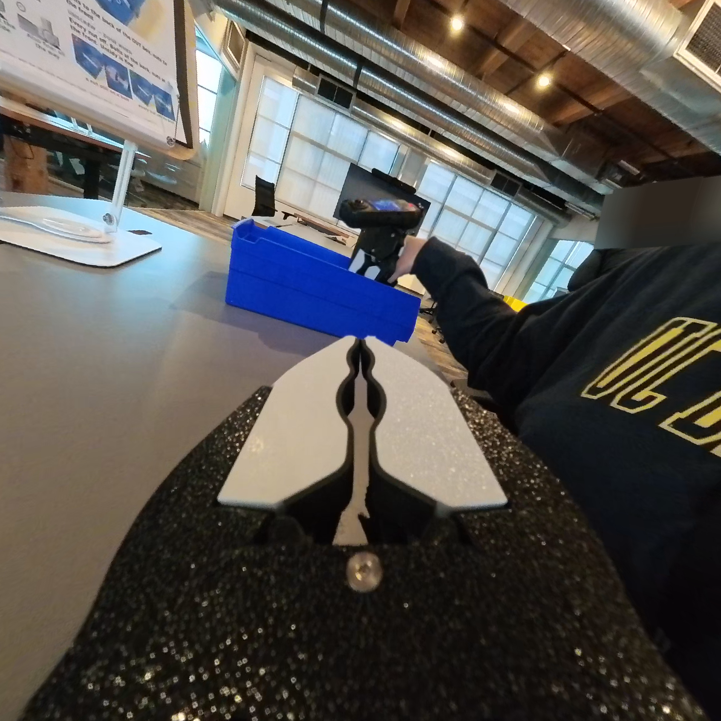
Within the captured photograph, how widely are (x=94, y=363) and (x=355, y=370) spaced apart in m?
0.22

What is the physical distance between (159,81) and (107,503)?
58.7cm

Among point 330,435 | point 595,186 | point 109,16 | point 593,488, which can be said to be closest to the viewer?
point 330,435

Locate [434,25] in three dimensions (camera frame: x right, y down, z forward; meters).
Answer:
(0.843, -3.815, 3.462)

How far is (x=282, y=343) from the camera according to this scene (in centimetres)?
38.6

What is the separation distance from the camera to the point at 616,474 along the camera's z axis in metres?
0.20

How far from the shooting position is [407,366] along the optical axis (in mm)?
106

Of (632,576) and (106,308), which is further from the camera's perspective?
(106,308)

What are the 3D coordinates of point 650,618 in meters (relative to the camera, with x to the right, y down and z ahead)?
(0.154, 0.137, 0.161)

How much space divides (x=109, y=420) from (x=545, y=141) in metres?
5.39

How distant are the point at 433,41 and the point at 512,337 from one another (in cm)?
509.4

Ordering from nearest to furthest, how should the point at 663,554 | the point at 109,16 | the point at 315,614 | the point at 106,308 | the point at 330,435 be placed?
the point at 315,614 → the point at 330,435 → the point at 663,554 → the point at 106,308 → the point at 109,16

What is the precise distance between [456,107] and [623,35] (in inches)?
94.38

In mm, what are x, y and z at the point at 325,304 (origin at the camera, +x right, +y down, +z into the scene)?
(-52, -83, 448)

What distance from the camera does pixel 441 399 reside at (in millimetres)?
92

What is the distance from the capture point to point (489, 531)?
0.195 ft

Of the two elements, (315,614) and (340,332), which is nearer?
(315,614)

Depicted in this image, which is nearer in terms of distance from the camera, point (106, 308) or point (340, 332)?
point (106, 308)

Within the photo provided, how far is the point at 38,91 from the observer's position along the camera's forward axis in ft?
1.05

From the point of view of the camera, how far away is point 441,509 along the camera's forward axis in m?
0.06

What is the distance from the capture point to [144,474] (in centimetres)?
16.6

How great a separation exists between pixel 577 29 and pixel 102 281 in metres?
3.37

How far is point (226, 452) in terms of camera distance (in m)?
0.07
